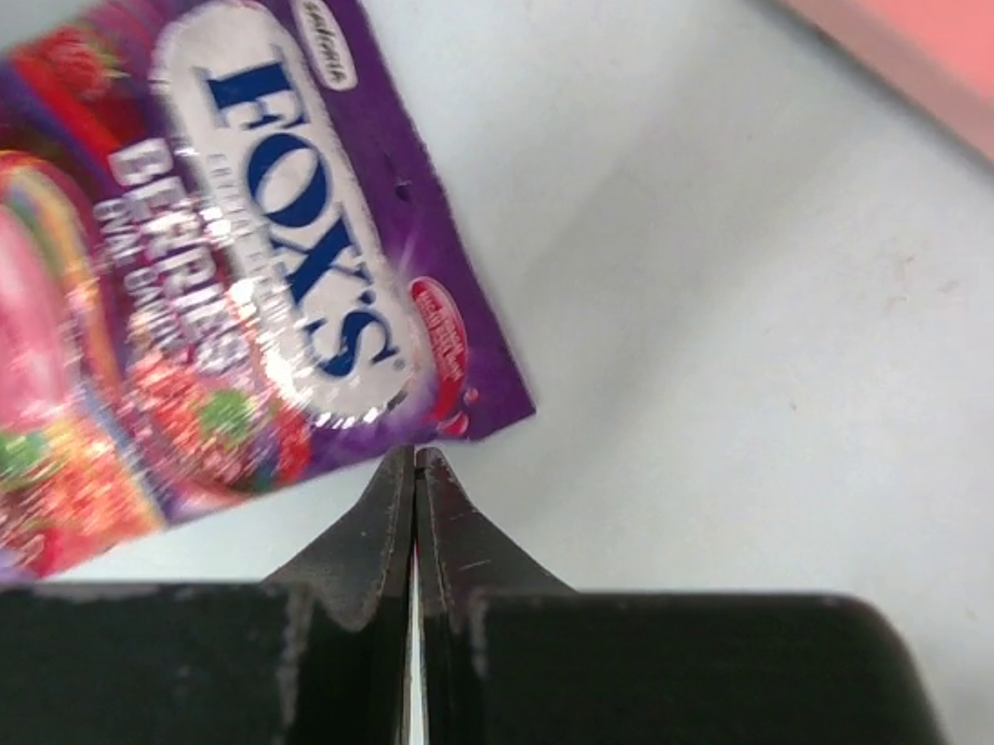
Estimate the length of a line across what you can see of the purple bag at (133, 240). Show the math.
Real size: about 11.4 cm
Endpoints: (48, 36), (243, 500)
Apparent size = sqrt((243 - 48)^2 + (500 - 36)^2) = 503 px
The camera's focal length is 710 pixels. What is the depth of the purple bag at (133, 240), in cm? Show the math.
Depth = focal length * real size / apparent size = 710 * 11.4 / 503 = 16.1 cm
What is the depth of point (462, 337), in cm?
17.9
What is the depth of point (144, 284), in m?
0.160
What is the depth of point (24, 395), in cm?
16.6
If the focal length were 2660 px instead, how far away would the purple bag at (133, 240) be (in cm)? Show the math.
Depth = focal length * real size / apparent size = 2660 * 11.4 / 503 = 60.3 cm
